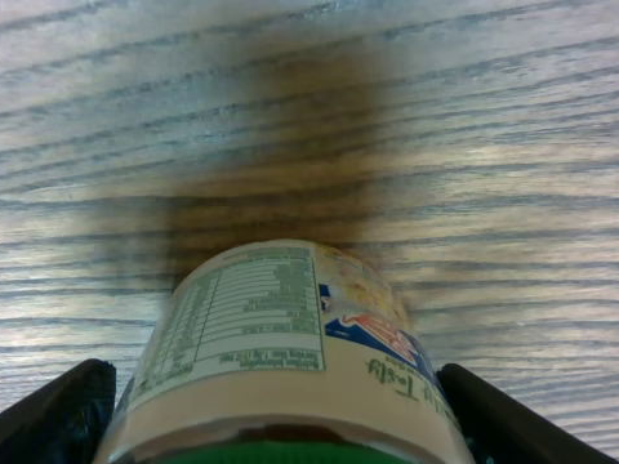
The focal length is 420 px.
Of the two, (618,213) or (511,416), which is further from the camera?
(618,213)

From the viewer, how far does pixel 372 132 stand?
97 mm

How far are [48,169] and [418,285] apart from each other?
0.10m

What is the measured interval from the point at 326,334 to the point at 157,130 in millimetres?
60

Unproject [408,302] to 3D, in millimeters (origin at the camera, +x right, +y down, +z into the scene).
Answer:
(26, 19, 115)

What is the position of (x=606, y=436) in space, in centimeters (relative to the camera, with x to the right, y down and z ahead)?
(9.3, 6.4, 13.9)

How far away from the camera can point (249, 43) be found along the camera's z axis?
88mm

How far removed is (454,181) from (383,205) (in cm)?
1.8

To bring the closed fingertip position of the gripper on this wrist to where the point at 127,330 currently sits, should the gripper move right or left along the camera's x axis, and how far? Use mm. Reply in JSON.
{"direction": "left", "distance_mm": 44}

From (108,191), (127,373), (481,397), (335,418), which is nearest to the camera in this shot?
(335,418)

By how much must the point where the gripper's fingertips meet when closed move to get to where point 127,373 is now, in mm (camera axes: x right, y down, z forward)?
(-46, 7, 25)

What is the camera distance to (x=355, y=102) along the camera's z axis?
0.309ft

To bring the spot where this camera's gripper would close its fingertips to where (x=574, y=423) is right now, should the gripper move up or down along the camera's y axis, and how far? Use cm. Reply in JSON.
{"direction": "down", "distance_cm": 2.5}

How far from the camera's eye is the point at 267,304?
0.254ft

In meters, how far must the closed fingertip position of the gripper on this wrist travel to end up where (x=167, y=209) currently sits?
0.05

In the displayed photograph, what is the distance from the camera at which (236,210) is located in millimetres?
102

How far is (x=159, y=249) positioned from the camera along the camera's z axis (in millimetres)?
105

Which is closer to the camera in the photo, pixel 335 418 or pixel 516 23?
pixel 335 418

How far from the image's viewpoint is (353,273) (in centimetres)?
9.6

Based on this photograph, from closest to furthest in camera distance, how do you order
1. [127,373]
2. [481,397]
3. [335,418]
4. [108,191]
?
[335,418]
[481,397]
[108,191]
[127,373]

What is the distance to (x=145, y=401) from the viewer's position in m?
0.06

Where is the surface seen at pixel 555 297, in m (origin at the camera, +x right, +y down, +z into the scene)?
(0.066, 0.018, 0.118)

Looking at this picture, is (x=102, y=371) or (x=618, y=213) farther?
(x=618, y=213)

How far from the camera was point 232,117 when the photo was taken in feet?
0.31

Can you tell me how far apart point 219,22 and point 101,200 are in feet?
0.17

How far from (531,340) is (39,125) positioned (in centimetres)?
14.0

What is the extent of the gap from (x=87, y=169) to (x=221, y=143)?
33mm
